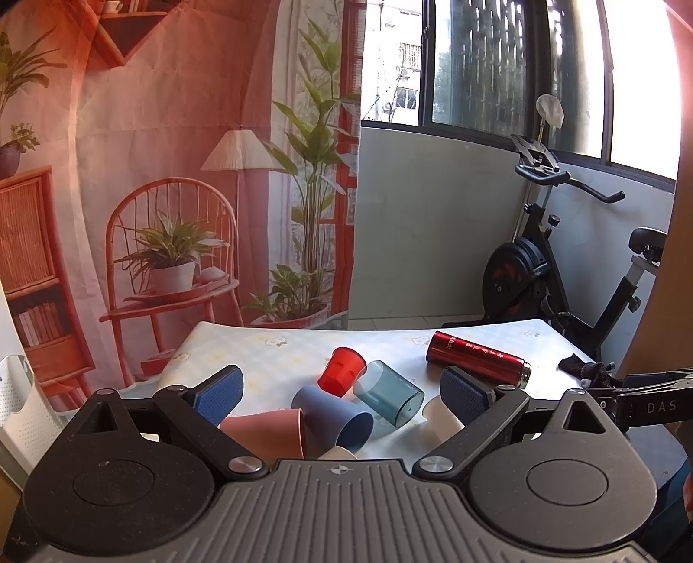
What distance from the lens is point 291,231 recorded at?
1.072m

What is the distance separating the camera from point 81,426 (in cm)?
6.3

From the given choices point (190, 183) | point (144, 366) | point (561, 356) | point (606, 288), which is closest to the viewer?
point (561, 356)

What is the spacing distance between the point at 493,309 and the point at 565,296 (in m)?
0.446

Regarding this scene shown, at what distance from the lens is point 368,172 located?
4.629 feet

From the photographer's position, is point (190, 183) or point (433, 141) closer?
point (190, 183)

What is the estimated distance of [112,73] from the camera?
50.3 cm

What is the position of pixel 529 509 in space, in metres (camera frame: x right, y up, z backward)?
(0.035, -0.039, -0.042)

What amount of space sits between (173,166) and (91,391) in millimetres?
702

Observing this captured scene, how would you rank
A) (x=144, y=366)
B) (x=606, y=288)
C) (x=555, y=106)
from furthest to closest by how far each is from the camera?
(x=555, y=106) → (x=606, y=288) → (x=144, y=366)

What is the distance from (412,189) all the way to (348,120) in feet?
1.802

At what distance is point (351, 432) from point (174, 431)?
369mm

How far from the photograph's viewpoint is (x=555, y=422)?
0.228 ft

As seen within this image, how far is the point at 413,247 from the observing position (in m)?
1.596

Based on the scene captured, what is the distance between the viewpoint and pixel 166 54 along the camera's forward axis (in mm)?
572

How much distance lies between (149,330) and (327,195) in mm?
745

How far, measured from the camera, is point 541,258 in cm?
118.1

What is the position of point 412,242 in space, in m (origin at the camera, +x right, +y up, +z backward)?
(0.364, 0.254, -1.587)

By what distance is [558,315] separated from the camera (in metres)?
0.883

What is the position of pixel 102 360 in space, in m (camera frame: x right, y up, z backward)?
(-0.692, -0.197, -0.744)

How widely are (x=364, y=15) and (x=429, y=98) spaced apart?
630mm

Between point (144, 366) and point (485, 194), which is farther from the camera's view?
point (485, 194)

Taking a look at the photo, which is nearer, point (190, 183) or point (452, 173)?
point (190, 183)
